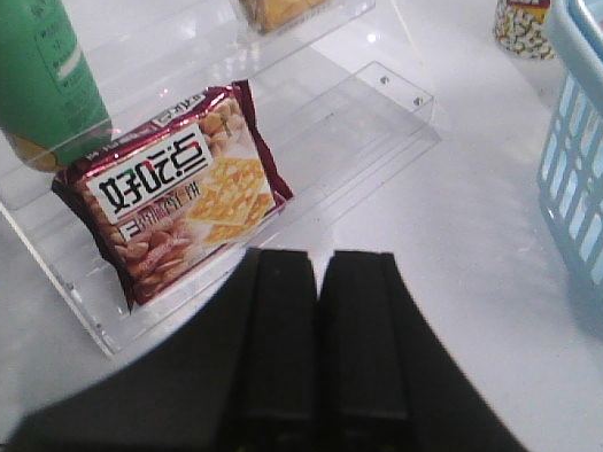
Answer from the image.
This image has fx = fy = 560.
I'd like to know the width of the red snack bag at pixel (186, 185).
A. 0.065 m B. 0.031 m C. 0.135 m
C

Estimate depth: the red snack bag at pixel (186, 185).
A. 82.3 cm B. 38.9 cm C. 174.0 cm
B

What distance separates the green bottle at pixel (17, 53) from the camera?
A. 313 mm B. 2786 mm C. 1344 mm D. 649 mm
A

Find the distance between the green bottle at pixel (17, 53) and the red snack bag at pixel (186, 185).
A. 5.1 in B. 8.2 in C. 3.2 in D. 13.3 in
A

